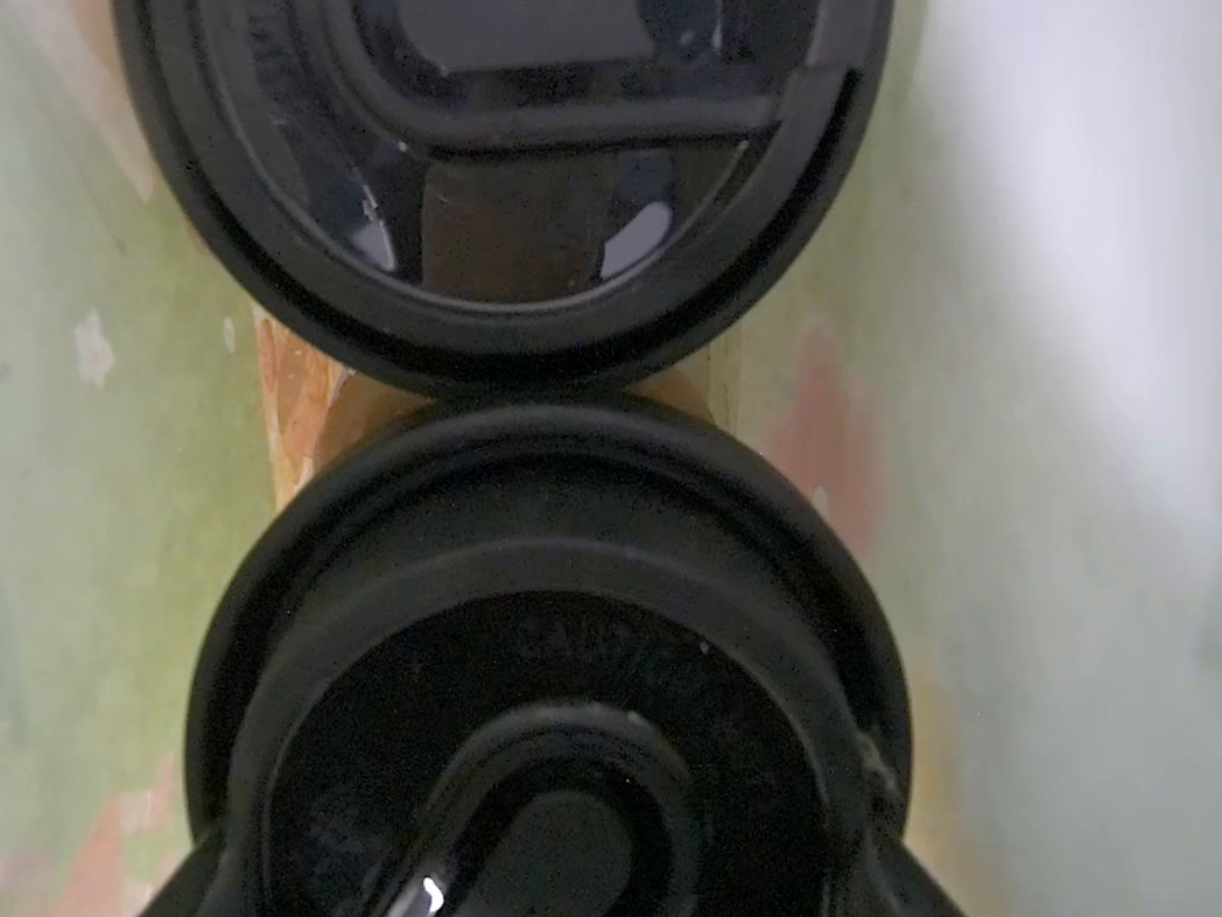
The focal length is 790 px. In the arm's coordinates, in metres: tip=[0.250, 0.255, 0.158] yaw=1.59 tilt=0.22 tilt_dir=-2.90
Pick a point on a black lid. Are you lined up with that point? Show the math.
Black lid: at (546, 686)
Spot straight below the gripper: (534, 830)
Gap right in the picture ~ 0.001 m
Gap up in the picture ~ 0.026 m
Picture right, in the arm's axes = (cos(yaw), sin(yaw)) = (cos(1.59), sin(1.59)) = (-0.019, 1.000)
Picture up, in the arm's axes = (-sin(yaw), cos(yaw)) = (-1.000, -0.019)
Move = gap right * picture right + gap up * picture up = 0.001 * (-0.019, 1.000) + 0.026 * (-1.000, -0.019) = (-0.026, 0.001) m
Goal = tip + move = (0.250, 0.255) + (-0.026, 0.001) = (0.224, 0.256) m
Length of the move = sqrt((-0.026)**2 + 0.001**2) = 0.026 m
Lined up (within 0.02 m)? 0.026 >= 0.02, so no
